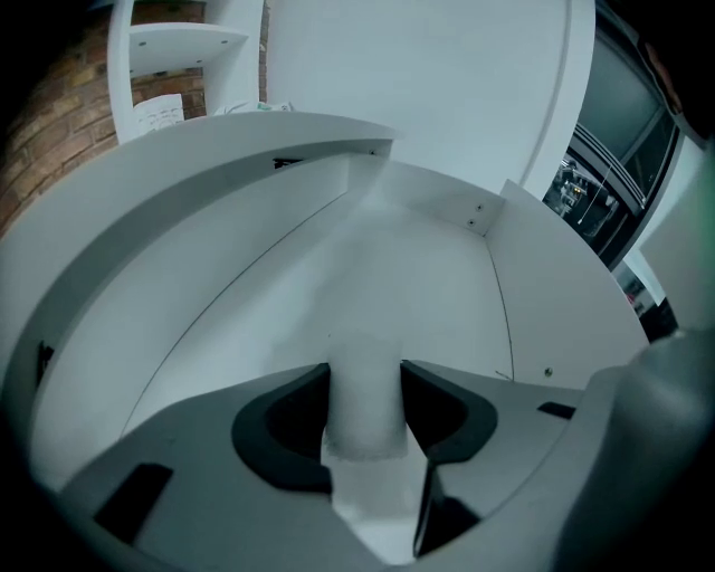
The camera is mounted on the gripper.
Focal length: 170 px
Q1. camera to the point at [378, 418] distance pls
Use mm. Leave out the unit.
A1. 79

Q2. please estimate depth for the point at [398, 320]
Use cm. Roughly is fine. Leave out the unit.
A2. 14

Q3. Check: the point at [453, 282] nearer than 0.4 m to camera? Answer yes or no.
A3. yes

